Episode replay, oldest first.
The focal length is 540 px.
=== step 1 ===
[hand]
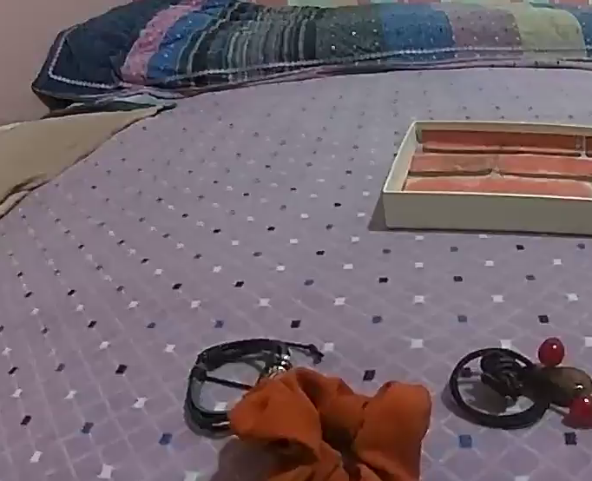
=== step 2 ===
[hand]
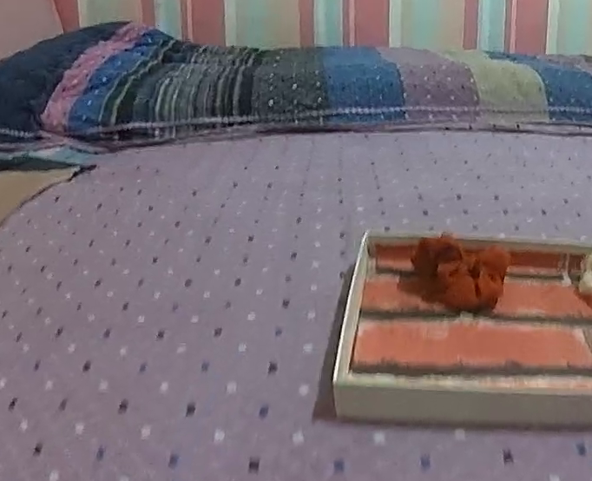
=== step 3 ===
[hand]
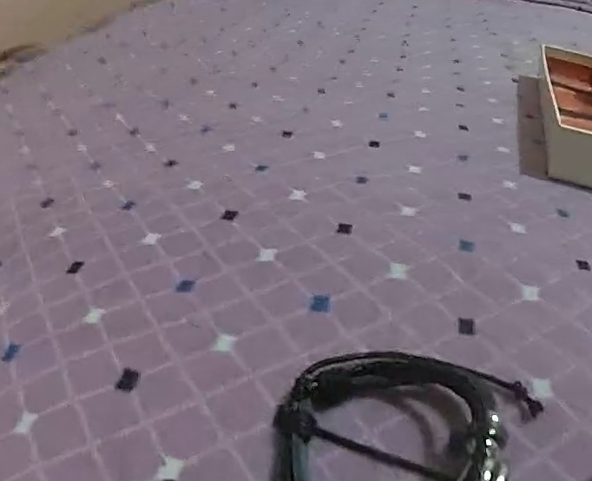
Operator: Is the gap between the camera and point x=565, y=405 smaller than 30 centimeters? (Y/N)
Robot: Y
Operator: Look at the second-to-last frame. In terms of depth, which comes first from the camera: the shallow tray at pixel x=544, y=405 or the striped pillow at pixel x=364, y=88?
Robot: The shallow tray
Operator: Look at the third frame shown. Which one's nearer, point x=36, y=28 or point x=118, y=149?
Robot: Point x=118, y=149
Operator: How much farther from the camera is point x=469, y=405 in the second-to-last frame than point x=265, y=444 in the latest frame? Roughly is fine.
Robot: 17 centimeters
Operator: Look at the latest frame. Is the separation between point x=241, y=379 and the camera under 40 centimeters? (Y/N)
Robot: Y
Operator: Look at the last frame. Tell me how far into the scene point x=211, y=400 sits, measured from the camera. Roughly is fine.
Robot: Approximately 16 centimeters
